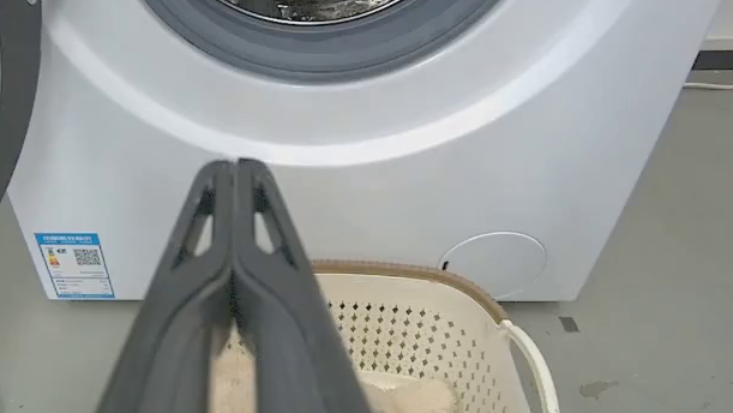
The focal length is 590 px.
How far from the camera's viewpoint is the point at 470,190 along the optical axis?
23.23 inches

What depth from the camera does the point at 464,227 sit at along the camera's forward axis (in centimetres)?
62.6

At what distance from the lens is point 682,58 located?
51.3 cm

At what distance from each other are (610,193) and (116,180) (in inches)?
18.59

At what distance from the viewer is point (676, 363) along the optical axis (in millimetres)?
730

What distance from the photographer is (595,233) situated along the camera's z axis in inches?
25.77

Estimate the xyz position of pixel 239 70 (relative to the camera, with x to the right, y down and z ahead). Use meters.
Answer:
(-0.109, -0.117, 0.491)

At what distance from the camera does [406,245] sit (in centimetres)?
63.5

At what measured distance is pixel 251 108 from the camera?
51.5cm

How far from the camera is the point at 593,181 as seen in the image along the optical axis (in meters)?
0.600

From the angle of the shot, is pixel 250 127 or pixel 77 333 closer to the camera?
pixel 250 127

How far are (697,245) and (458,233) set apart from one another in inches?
16.26

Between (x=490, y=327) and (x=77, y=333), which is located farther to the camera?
(x=77, y=333)

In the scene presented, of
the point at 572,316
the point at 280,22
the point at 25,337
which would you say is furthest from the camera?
the point at 572,316

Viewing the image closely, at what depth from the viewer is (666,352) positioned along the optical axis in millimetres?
740

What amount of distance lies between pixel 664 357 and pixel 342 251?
1.259ft

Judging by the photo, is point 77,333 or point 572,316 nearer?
point 77,333

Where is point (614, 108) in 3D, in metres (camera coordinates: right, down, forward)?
(0.208, -0.085, 0.541)

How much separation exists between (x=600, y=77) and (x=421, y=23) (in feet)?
0.504

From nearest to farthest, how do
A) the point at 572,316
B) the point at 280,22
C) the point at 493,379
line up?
the point at 280,22 < the point at 493,379 < the point at 572,316

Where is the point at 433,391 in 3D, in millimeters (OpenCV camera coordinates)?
(60, 174, 598)

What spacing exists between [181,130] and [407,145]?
0.672 feet

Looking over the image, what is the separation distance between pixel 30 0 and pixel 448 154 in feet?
1.215
